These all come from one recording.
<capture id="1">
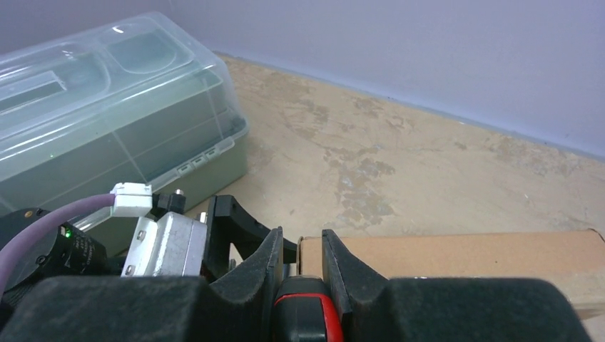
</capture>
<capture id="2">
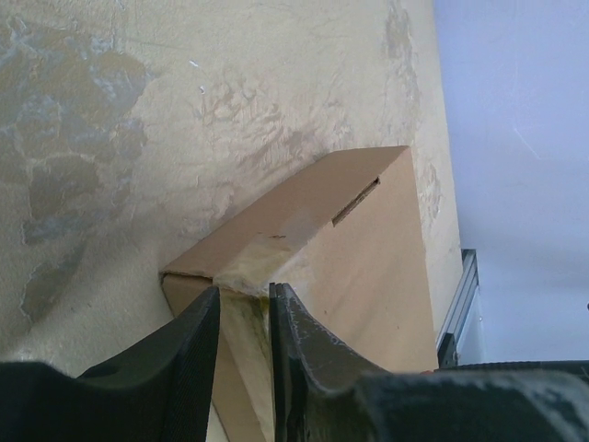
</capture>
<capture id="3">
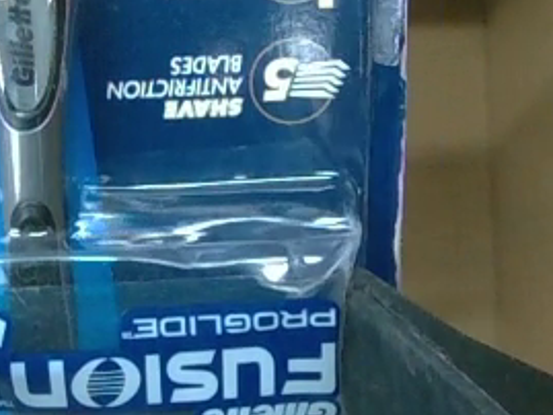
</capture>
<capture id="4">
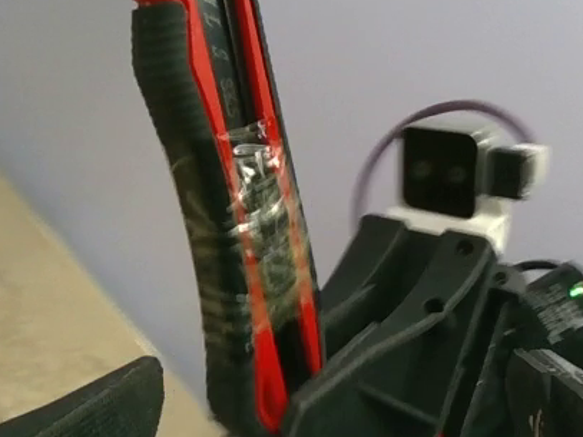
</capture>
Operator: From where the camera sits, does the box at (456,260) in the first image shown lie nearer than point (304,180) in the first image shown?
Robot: Yes
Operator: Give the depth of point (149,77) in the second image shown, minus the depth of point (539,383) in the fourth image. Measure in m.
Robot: 0.057 meters
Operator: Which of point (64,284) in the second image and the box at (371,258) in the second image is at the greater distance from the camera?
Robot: The box at (371,258) in the second image
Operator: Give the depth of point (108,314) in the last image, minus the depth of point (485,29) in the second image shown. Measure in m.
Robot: 0.197 meters
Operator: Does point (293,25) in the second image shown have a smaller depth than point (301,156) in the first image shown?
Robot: Yes
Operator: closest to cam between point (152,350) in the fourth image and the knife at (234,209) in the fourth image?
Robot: The knife at (234,209) in the fourth image
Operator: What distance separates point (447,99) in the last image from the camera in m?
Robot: 0.703 meters
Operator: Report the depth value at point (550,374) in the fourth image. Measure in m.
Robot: 0.116 meters
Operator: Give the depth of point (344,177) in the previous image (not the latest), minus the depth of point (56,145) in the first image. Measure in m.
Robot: -0.145 meters
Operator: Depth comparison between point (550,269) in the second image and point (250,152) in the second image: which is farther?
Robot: Point (550,269) in the second image
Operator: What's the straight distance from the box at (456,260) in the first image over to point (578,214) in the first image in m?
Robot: 0.393 meters
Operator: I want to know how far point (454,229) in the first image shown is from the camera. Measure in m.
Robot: 0.469 meters
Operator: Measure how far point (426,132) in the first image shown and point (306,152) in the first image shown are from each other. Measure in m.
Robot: 0.240 meters
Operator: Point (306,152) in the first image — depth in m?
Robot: 0.561 meters
